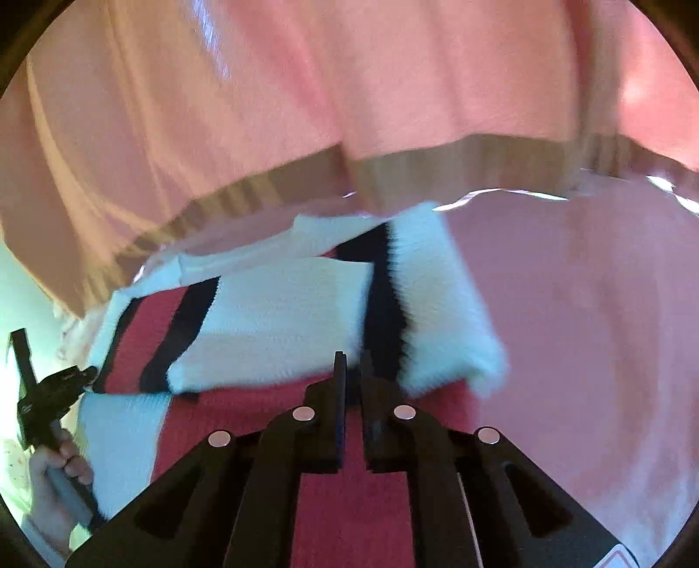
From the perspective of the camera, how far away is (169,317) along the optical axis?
0.245m

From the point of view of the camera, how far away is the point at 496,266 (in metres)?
0.211

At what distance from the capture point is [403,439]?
0.234ft

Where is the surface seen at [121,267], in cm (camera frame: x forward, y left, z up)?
(38.4, 44.3, 5.0)

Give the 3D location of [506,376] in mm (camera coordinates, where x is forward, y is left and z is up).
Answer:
(151, -105, -55)

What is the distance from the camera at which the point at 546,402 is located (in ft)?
0.427

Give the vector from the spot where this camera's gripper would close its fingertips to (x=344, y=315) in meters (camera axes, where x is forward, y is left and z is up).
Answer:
(0.059, 0.005, 0.021)

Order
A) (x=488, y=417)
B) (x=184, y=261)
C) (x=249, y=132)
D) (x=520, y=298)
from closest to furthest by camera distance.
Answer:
(x=488, y=417) < (x=520, y=298) < (x=249, y=132) < (x=184, y=261)

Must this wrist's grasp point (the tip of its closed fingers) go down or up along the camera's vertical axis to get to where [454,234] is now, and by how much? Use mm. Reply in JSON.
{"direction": "up", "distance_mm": 95}

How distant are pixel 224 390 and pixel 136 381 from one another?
129 millimetres

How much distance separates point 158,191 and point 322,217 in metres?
0.266

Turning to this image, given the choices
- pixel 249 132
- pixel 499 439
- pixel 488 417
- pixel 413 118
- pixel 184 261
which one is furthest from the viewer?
pixel 184 261

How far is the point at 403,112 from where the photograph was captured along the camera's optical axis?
218 mm

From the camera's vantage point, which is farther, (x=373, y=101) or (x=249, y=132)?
(x=249, y=132)

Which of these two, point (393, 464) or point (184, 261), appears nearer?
point (393, 464)

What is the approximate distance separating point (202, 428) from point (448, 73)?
1.238 ft

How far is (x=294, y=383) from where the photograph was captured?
165 mm

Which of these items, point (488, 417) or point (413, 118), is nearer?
point (488, 417)

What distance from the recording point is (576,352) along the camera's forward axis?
0.458 feet

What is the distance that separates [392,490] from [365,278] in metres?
0.146

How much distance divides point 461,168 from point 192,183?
364 millimetres

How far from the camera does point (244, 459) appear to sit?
0.065 meters

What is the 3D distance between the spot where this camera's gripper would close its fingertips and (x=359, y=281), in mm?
87

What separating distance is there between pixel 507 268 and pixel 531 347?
0.078 m

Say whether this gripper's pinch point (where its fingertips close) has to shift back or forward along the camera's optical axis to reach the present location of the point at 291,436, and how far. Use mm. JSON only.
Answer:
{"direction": "back", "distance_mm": 61}

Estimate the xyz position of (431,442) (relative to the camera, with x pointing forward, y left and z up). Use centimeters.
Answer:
(6.3, -2.3, -4.1)

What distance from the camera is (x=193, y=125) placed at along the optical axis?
25.1 centimetres
